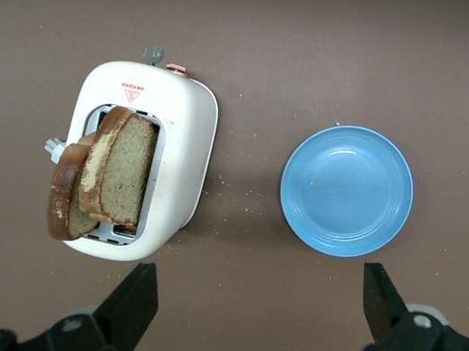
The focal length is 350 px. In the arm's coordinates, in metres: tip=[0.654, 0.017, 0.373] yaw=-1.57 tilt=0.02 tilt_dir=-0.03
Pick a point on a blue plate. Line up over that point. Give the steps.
Blue plate: pixel (346, 183)
Where the gripper would land: (277, 161)
Offset right in the picture ≈ 0.105 m
Offset up in the picture ≈ -0.035 m
Picture right, in the arm's axes = (cos(yaw), sin(yaw)) = (cos(-1.57), sin(-1.57)) = (0.001, -1.000)
Picture up, in the arm's axes = (-sin(yaw), cos(yaw)) = (1.000, 0.001)
Move = offset right × picture right + offset up × picture up = 0.105 × (0.001, -1.000) + (-0.035) × (1.000, 0.001) = (-0.035, -0.105) m
Target = tip + move = (0.654, 0.017) + (-0.035, -0.105) = (0.619, -0.088) m
Length of the move = √((-0.035)² + (-0.105)²) = 0.111 m
Lined up before the move (within 0.02 m)? 0.111 ≥ 0.02, so no
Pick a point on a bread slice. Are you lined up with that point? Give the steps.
Bread slice: pixel (114, 175)
Where the gripper would land: (277, 161)
Offset right in the picture ≈ -0.143 m
Offset up in the picture ≈ 0.022 m (measured in the arm's xy plane; from this camera angle, the point appears below the landing spot)
Picture right, in the arm's axes = (cos(yaw), sin(yaw)) = (cos(-1.57), sin(-1.57)) = (0.001, -1.000)
Picture up, in the arm's axes = (-sin(yaw), cos(yaw)) = (1.000, 0.001)
Move = offset right × picture right + offset up × picture up = -0.143 × (0.001, -1.000) + 0.022 × (1.000, 0.001) = (0.022, 0.143) m
Target = tip + move = (0.654, 0.017) + (0.022, 0.143) = (0.676, 0.160) m
Length of the move = √(0.022² + 0.143²) = 0.145 m
Lined up (within 0.02 m)? 0.145 ≥ 0.02, so no
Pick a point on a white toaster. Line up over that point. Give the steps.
White toaster: pixel (175, 101)
Where the gripper would land: (277, 161)
Offset right in the picture ≈ -0.106 m
Offset up in the picture ≈ 0.090 m
Picture right, in the arm's axes = (cos(yaw), sin(yaw)) = (cos(-1.57), sin(-1.57)) = (0.001, -1.000)
Picture up, in the arm's axes = (-sin(yaw), cos(yaw)) = (1.000, 0.001)
Move = offset right × picture right + offset up × picture up = -0.106 × (0.001, -1.000) + 0.090 × (1.000, 0.001) = (0.090, 0.106) m
Target = tip + move = (0.654, 0.017) + (0.090, 0.106) = (0.744, 0.123) m
Length of the move = √(0.090² + 0.106²) = 0.139 m
Lined up before the move (within 0.02 m)? 0.139 ≥ 0.02, so no
